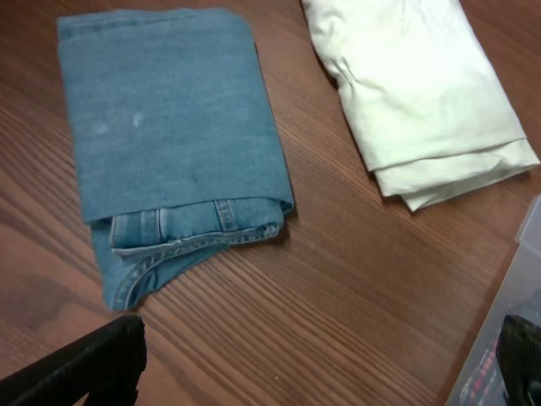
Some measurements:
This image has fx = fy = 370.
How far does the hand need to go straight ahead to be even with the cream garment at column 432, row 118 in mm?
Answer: around 291 millimetres
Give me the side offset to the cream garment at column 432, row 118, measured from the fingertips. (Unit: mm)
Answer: right by 107 millimetres
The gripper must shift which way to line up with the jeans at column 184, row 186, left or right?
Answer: left
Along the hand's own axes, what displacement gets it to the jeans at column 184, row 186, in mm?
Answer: left by 117 millimetres, down by 49 millimetres and forward by 209 millimetres
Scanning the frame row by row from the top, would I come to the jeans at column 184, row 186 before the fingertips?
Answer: yes
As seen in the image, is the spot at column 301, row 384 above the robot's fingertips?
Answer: no
